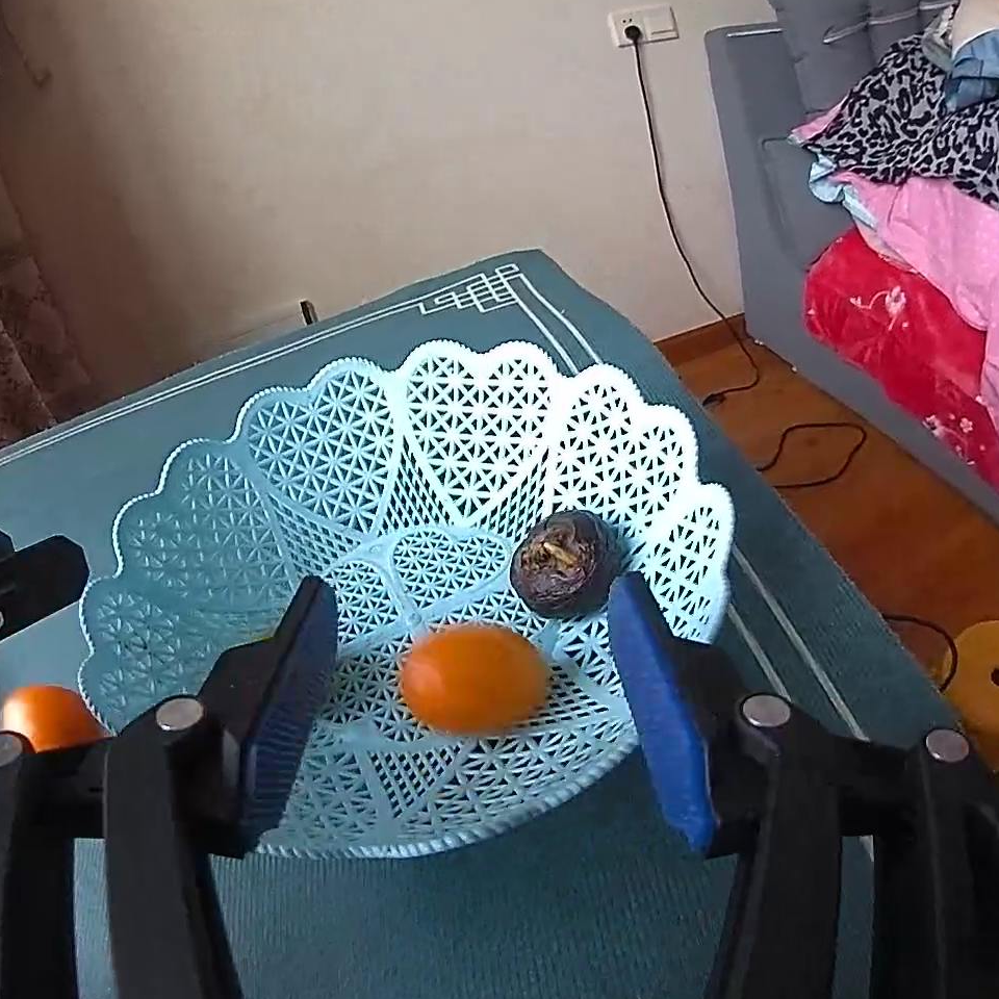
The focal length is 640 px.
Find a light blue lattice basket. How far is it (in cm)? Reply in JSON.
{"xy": [401, 486], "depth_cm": 28.5}
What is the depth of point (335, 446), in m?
0.29
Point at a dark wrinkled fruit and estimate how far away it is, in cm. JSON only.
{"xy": [562, 571], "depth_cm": 20.4}
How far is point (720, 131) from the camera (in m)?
1.45
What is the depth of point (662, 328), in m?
1.69
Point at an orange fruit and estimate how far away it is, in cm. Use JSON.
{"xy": [464, 680], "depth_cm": 16.9}
